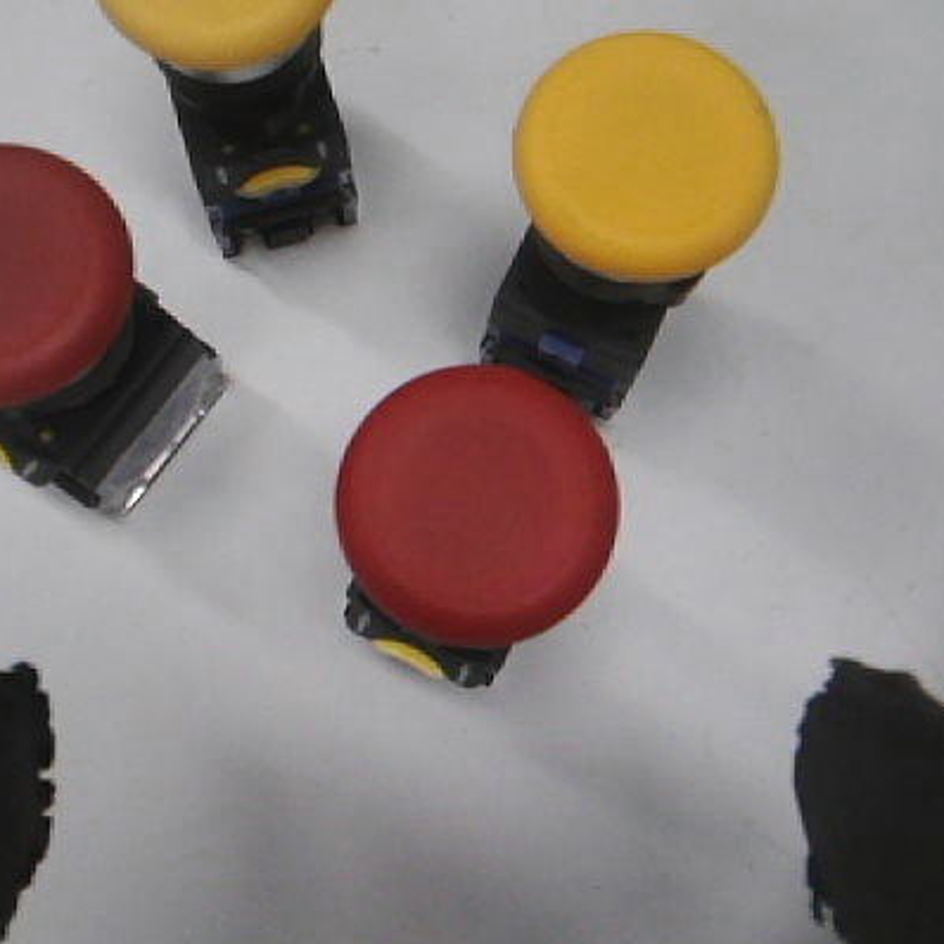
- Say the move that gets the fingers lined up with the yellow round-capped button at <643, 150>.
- right: 1.2 inches, up: 2.3 inches
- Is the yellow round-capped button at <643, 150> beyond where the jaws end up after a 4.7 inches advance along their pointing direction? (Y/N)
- N
